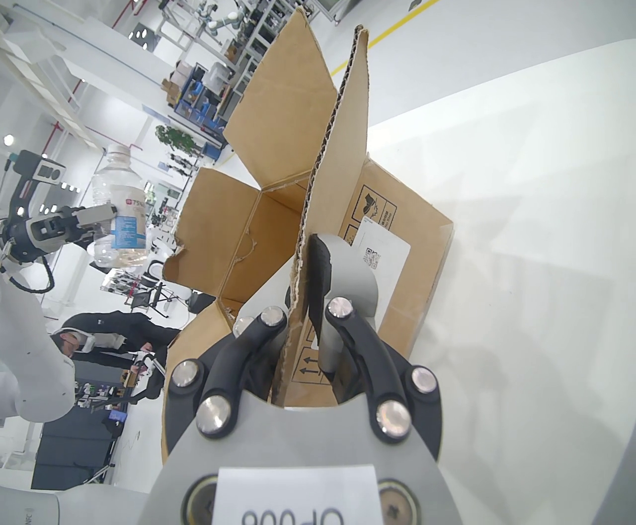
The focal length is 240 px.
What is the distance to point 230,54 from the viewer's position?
4.100 metres

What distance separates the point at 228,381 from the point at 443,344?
0.881 feet

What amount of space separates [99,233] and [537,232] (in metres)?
0.552

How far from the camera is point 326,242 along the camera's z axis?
11.0 centimetres

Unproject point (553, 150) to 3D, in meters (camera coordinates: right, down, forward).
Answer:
(0.276, -0.118, 0.246)

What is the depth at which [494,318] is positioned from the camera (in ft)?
0.769

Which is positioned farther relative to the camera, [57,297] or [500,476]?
[57,297]

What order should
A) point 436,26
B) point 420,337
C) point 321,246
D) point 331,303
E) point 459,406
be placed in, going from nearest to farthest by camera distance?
point 331,303
point 321,246
point 459,406
point 420,337
point 436,26

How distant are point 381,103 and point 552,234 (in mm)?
1741

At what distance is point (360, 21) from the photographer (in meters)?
2.327

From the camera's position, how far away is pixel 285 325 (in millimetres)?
85

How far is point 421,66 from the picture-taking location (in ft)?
4.657

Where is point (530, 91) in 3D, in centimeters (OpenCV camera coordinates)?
(29.1, -21.7, 28.4)

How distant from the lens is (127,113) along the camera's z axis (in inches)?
206.08

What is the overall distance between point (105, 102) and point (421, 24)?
6663 mm

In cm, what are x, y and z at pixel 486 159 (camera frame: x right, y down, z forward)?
(23.2, -12.6, 30.3)

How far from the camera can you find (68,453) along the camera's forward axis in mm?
3457

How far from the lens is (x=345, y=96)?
0.382 feet

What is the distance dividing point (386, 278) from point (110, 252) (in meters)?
0.379

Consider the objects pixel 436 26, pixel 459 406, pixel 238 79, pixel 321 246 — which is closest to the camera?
pixel 321 246

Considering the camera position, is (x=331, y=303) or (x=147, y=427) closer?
(x=331, y=303)

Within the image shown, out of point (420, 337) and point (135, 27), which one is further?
point (135, 27)

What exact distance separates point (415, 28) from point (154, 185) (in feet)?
21.549
